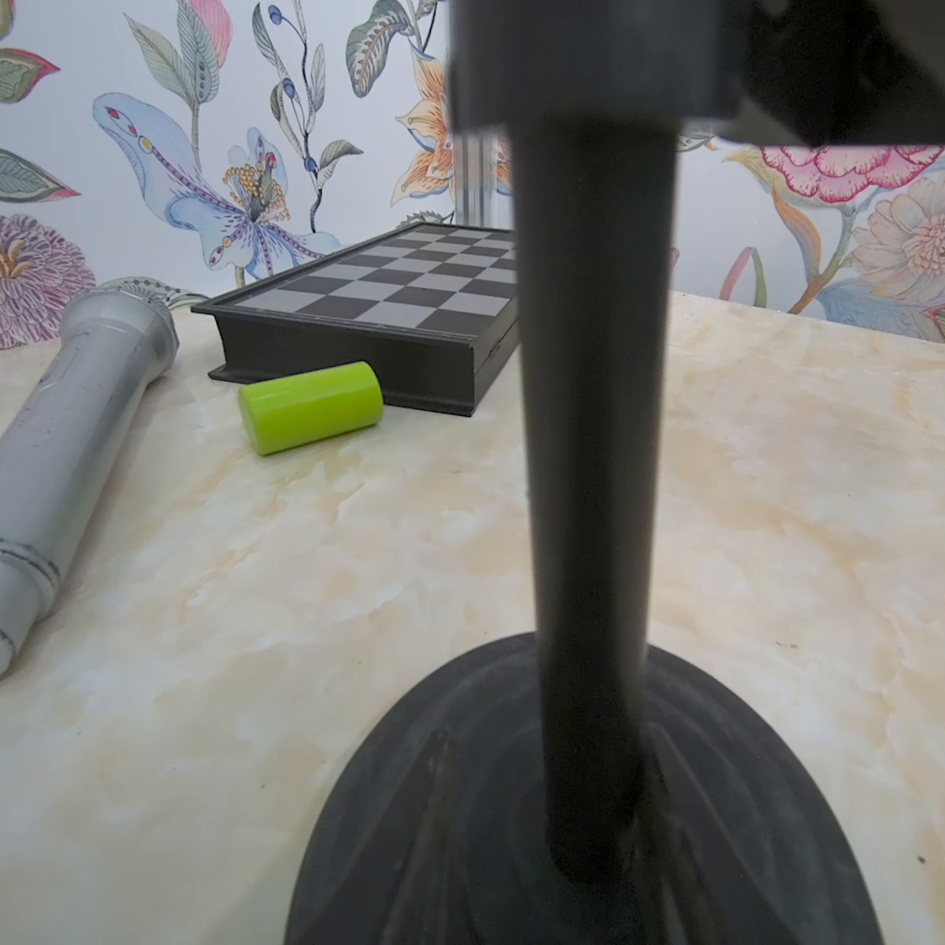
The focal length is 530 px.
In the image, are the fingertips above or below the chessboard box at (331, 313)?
below
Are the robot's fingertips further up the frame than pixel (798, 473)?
no
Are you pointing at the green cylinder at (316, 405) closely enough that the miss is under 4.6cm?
no
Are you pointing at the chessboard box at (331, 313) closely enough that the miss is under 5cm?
no
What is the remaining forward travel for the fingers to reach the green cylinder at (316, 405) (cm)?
16.1cm
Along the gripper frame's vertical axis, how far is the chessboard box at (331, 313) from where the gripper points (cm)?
up 2.4cm
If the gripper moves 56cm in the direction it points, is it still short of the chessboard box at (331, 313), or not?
no
